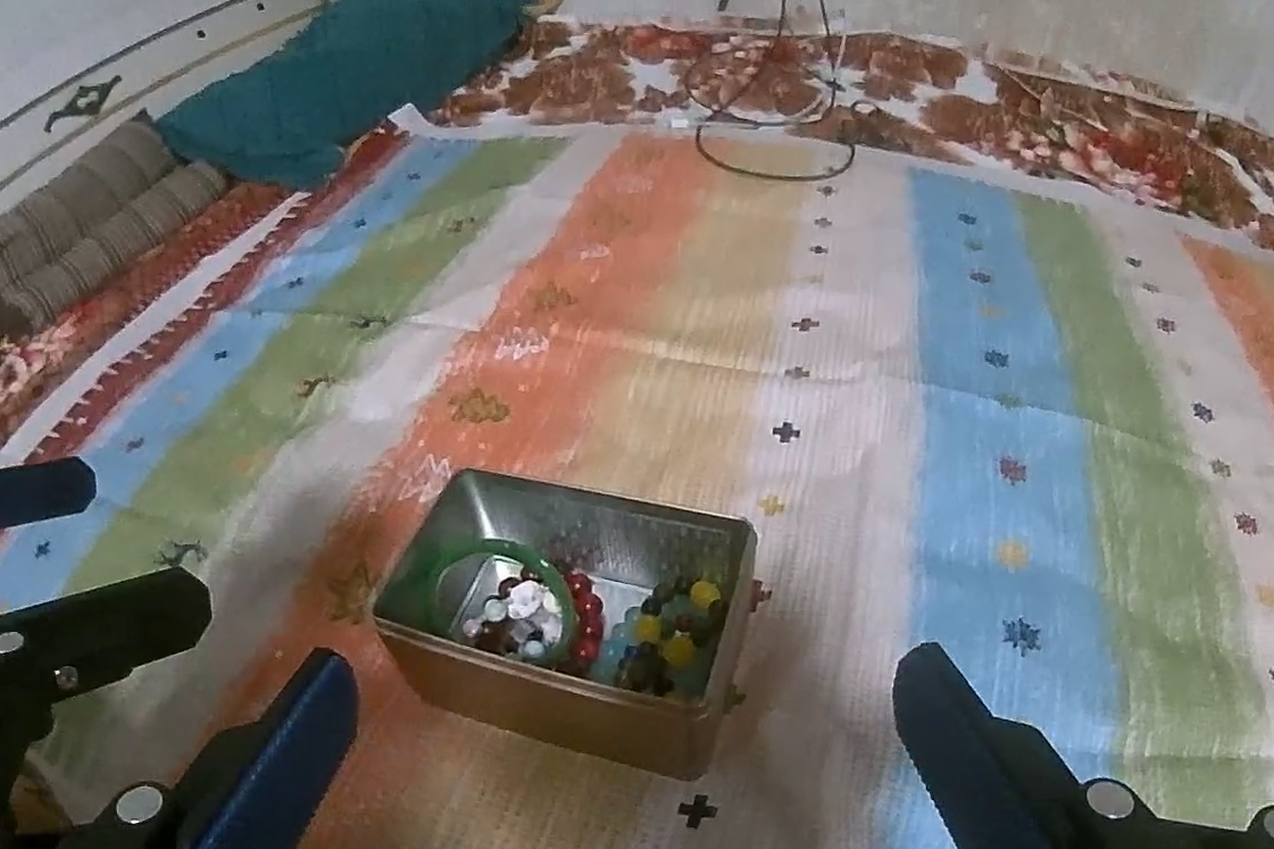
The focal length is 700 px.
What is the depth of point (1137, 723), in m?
0.257
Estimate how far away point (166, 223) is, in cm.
69.0
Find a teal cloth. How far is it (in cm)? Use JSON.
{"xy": [414, 27], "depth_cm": 84.2}
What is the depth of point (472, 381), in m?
0.452
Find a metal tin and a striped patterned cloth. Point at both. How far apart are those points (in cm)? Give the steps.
Metal tin: at (629, 544), depth ≈ 31.9 cm
Striped patterned cloth: at (1083, 442), depth ≈ 38.3 cm
Offset across the image ≈ 29.5 cm
Depth offset = 38.3 - 31.9 = 6.4 cm
Straight-line distance = √(offset across the image² + depth offset²) = √(29.5² + 6.4²) = 30.2 cm
